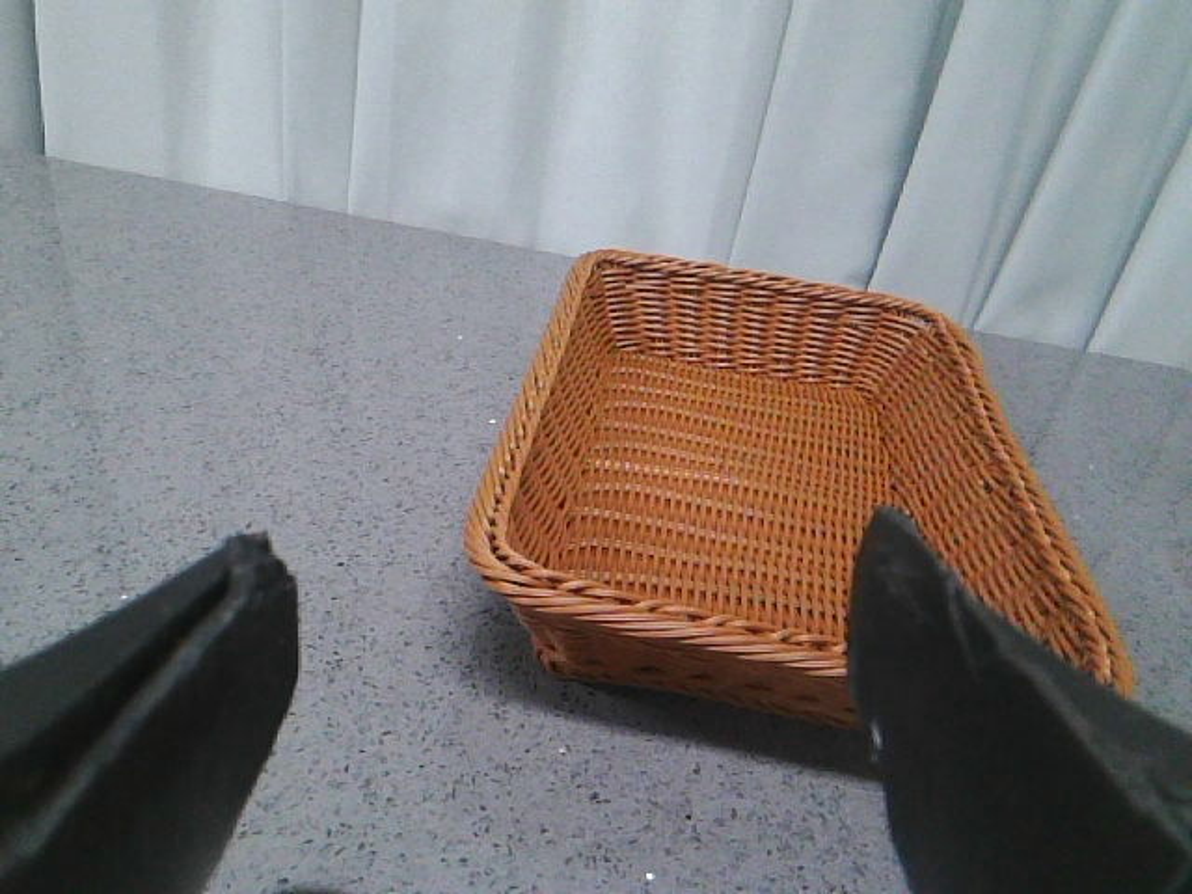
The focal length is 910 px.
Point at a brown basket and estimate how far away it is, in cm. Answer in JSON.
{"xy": [714, 423], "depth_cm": 53.6}
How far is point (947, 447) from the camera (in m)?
0.488
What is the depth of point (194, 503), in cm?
42.1
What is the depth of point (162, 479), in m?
0.433
